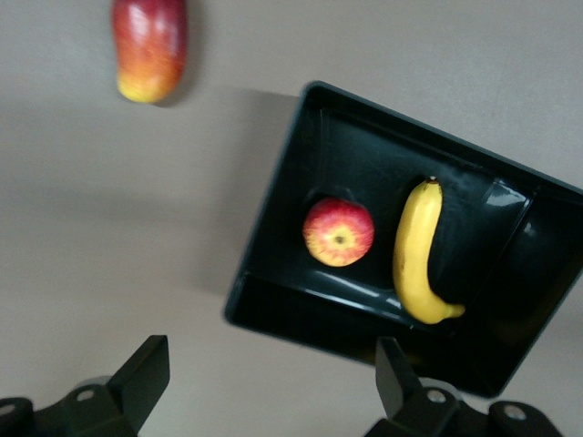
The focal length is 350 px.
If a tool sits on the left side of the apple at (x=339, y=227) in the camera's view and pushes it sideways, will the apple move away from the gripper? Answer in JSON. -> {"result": "yes"}
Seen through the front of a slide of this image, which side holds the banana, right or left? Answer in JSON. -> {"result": "right"}
